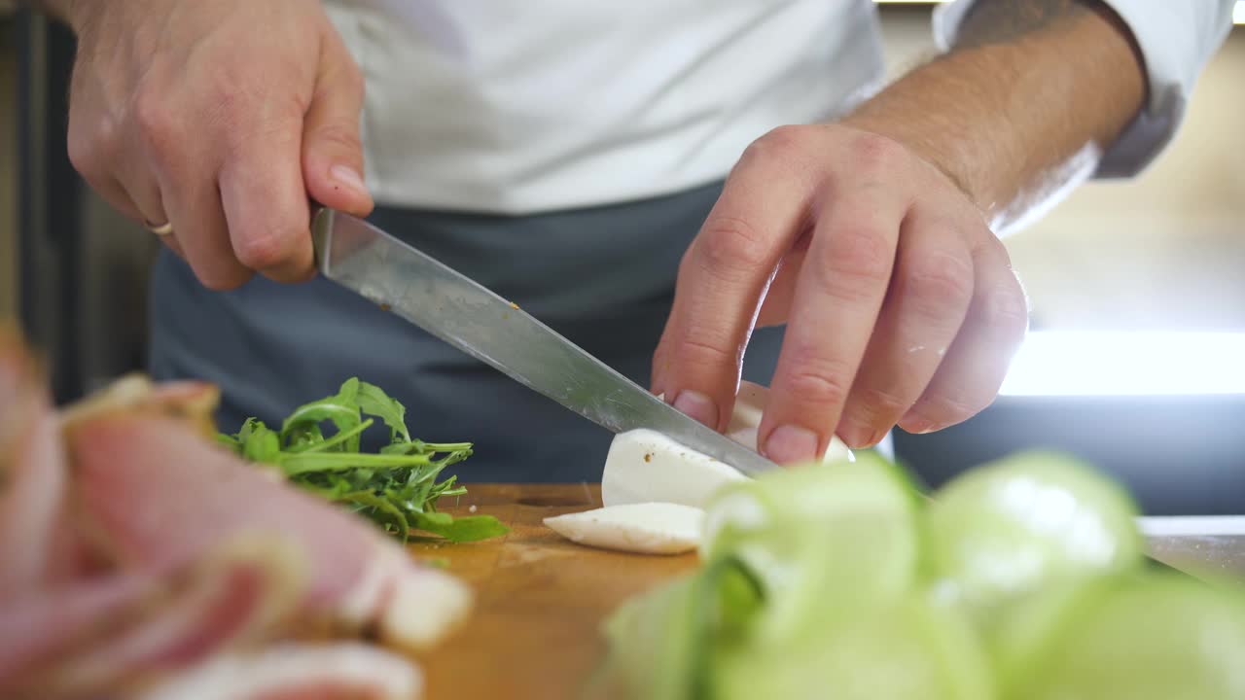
Prompt: what depth is the sliced ham located at [245, 505] at
a. 322 mm b. 504 mm
Response: a. 322 mm

Prompt: How far would I have to move to get from the gray apron located at [425, 372] to the sliced ham located at [245, 505] in a straight line?
a. 226 mm b. 337 mm
Response: b. 337 mm

